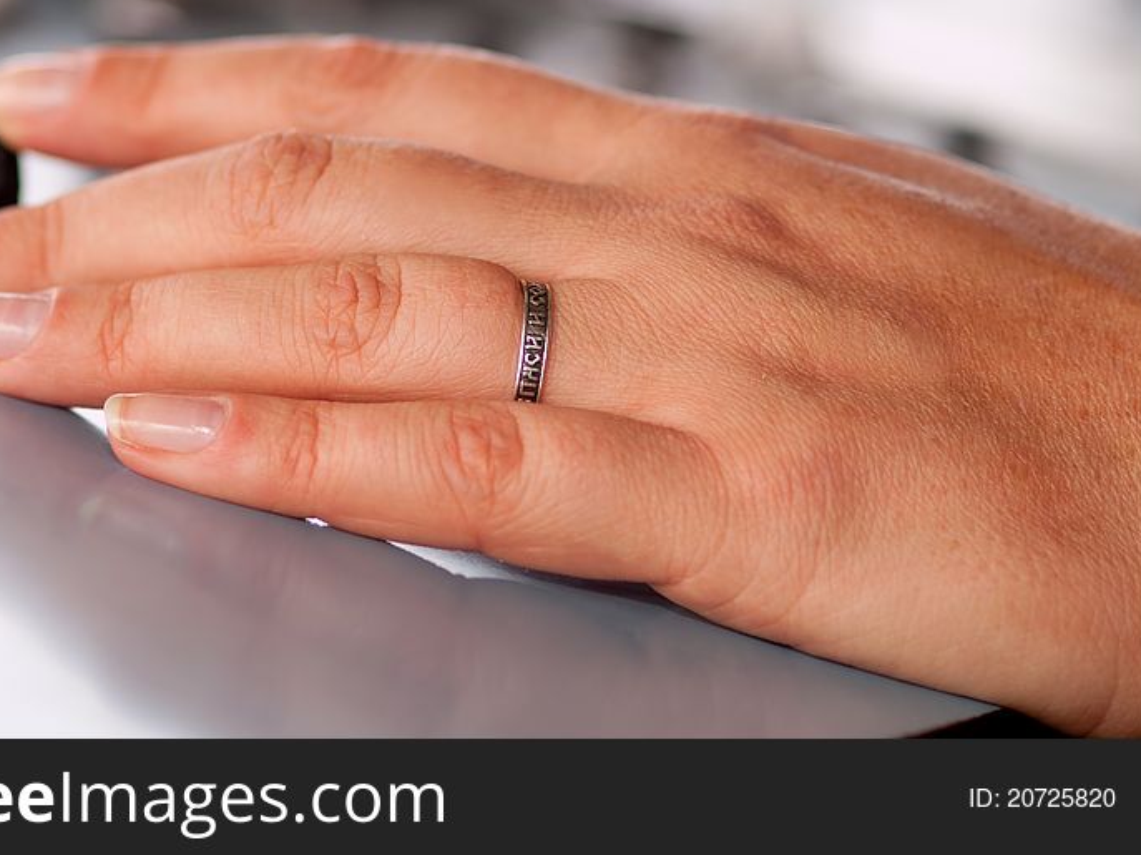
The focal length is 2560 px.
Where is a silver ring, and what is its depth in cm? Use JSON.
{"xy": [533, 342], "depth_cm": 33.7}
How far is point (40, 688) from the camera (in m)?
0.279
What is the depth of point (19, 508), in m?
0.310
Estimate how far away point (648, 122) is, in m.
0.383
